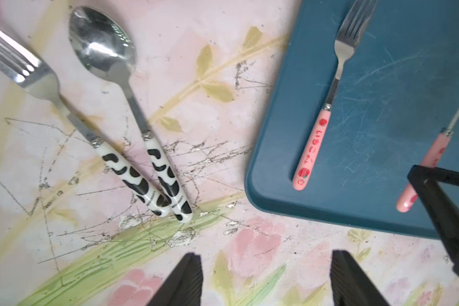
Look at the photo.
Input: Tell me how far the end effector's fingertips are from the cow-patterned fork seen at (34, 75). Reply in plain English.
Output: About 0.208 metres straight-line.
Input: Tell me how far the end effector's fingertips are from the pink strawberry-handled fork seen at (331, 107). Reply in plain English.
Output: About 0.176 metres straight-line.
